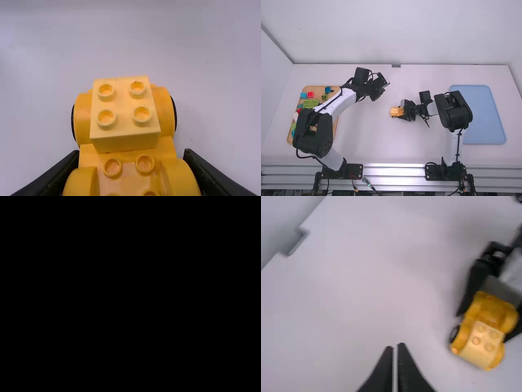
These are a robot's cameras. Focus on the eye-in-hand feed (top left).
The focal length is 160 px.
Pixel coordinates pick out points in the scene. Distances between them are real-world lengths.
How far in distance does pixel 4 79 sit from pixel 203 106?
0.180 m

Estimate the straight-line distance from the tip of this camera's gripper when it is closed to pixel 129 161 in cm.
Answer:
1.8

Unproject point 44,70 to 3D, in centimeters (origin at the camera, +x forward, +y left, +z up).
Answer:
(15.5, 8.4, 2.9)

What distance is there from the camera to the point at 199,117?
0.121 m

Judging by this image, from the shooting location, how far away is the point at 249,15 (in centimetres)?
21.0

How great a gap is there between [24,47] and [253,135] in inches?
9.19

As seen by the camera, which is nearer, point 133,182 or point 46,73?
point 133,182

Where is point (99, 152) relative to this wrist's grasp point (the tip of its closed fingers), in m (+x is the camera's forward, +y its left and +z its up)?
(-0.015, 0.016, 0.008)

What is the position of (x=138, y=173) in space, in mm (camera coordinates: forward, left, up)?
(75, -4, -34)

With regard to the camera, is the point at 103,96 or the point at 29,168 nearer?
the point at 103,96

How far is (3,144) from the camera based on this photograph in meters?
0.112

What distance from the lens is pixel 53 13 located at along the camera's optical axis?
0.736 ft

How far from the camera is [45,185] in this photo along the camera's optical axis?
0.189 feet

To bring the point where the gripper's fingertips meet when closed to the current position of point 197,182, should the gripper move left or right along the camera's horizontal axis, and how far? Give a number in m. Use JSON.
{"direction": "right", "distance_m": 0.030}

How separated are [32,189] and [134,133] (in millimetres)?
42

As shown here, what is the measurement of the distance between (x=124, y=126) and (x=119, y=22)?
0.176 m

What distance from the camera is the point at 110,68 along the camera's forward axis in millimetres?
155

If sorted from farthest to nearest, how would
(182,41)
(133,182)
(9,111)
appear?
(182,41) > (9,111) > (133,182)

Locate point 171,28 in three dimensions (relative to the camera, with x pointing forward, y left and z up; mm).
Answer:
(195, -50, 87)

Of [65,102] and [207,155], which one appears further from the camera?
[65,102]

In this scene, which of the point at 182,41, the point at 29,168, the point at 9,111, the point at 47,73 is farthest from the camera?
the point at 182,41

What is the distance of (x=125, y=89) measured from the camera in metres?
0.080

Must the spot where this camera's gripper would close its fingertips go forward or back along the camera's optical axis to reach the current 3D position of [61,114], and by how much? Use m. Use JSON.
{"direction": "forward", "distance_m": 0.031}

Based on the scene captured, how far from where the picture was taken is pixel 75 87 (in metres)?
0.142

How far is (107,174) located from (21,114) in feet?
0.315

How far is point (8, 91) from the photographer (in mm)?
140

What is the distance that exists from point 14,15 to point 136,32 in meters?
0.177
